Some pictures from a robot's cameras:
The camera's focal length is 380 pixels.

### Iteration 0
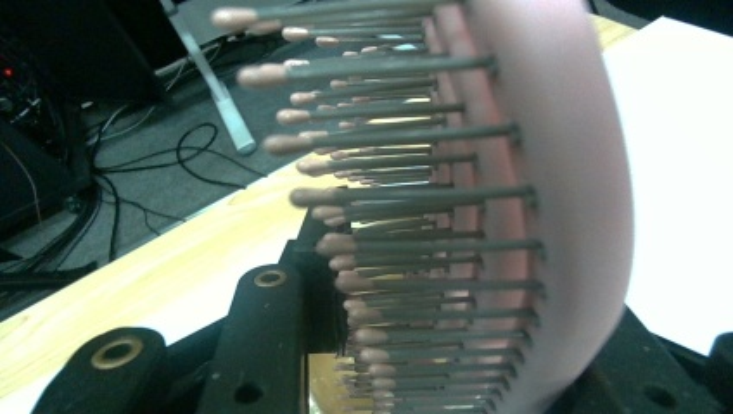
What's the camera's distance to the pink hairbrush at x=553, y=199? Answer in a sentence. The z-distance from the camera to the pink hairbrush at x=553, y=199 is 4.8 cm.
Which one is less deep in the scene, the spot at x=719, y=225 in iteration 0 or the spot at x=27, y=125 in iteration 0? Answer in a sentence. Measured from the camera, the closer of the spot at x=719, y=225 in iteration 0 and the spot at x=27, y=125 in iteration 0 is the spot at x=719, y=225 in iteration 0.

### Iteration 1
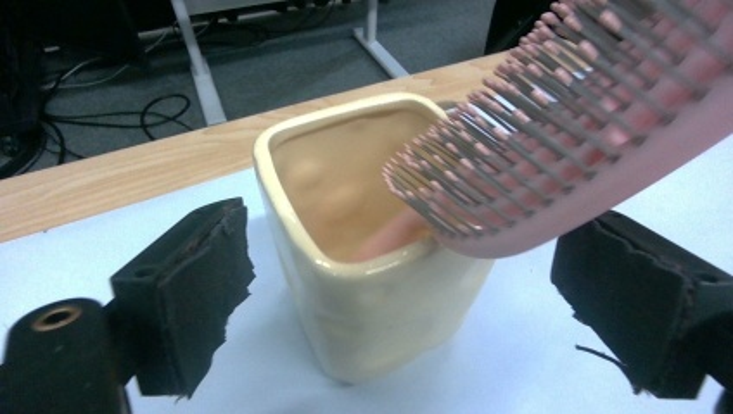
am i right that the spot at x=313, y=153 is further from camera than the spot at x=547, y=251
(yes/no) no
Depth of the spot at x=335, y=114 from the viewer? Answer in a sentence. Along the camera's viewing axis, the spot at x=335, y=114 is 16.1 cm out.
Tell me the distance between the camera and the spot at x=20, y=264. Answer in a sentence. From the lens, the spot at x=20, y=264 is about 23.5 cm away.

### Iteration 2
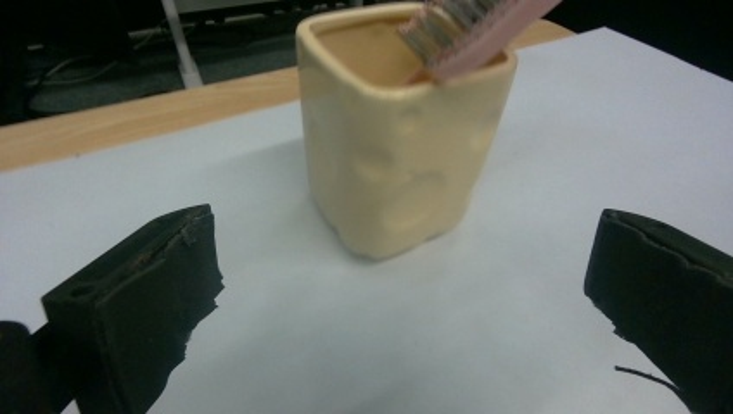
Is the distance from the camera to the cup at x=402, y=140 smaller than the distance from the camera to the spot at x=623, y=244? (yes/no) no
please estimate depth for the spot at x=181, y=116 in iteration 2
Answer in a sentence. The z-distance from the camera to the spot at x=181, y=116 in iteration 2 is 34.2 cm.
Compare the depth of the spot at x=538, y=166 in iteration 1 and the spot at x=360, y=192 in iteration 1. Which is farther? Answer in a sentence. Ranking the spot at x=538, y=166 in iteration 1 and the spot at x=360, y=192 in iteration 1 by depth, the farther comes out as the spot at x=360, y=192 in iteration 1.

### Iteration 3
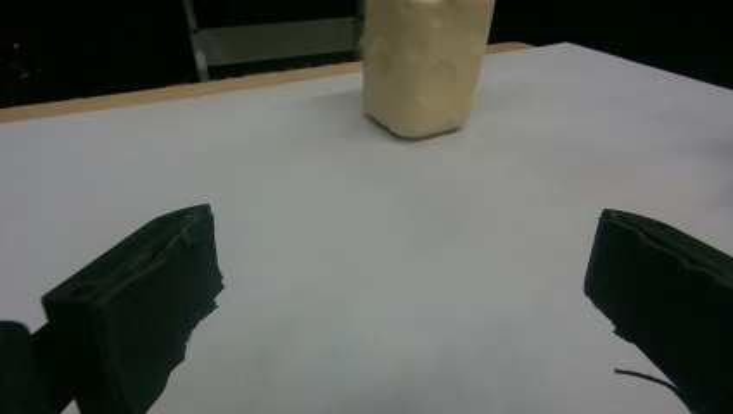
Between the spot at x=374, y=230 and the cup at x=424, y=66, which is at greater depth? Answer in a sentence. Between the spot at x=374, y=230 and the cup at x=424, y=66, the one lying at greater depth is the cup at x=424, y=66.
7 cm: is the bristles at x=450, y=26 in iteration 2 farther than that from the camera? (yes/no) yes
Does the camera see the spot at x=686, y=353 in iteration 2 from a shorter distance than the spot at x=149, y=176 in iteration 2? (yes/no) yes
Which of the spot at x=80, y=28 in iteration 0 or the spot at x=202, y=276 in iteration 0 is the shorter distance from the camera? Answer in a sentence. Between the spot at x=80, y=28 in iteration 0 and the spot at x=202, y=276 in iteration 0, the lens is nearest to the spot at x=202, y=276 in iteration 0.
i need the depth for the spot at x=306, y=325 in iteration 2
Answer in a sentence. The photo places the spot at x=306, y=325 in iteration 2 at a depth of 19.2 cm.
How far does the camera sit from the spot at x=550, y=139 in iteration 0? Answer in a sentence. The range from the camera to the spot at x=550, y=139 in iteration 0 is 4.5 cm.
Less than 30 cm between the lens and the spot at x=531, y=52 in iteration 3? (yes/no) no
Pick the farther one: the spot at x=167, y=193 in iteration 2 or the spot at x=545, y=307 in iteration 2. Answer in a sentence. Of the spot at x=167, y=193 in iteration 2 and the spot at x=545, y=307 in iteration 2, the one farther from the camera is the spot at x=167, y=193 in iteration 2.
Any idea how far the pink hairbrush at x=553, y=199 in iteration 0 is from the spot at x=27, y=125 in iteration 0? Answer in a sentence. Measured point to point, the pink hairbrush at x=553, y=199 in iteration 0 and the spot at x=27, y=125 in iteration 0 are 166.3 cm apart.
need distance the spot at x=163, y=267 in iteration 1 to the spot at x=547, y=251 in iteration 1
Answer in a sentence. A straight line from the spot at x=163, y=267 in iteration 1 to the spot at x=547, y=251 in iteration 1 would be 24.3 cm long.
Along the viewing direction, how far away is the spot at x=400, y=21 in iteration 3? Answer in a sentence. The photo places the spot at x=400, y=21 in iteration 3 at a depth of 27.2 cm.
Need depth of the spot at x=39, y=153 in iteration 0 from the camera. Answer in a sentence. The spot at x=39, y=153 in iteration 0 lies at roughly 112.3 cm from the camera.
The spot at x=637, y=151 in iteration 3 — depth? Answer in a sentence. The spot at x=637, y=151 in iteration 3 lies at roughly 33.4 cm from the camera.
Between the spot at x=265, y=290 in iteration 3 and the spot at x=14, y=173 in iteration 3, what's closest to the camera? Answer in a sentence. Checking the spot at x=265, y=290 in iteration 3 against the spot at x=14, y=173 in iteration 3, the one with less depth is the spot at x=265, y=290 in iteration 3.
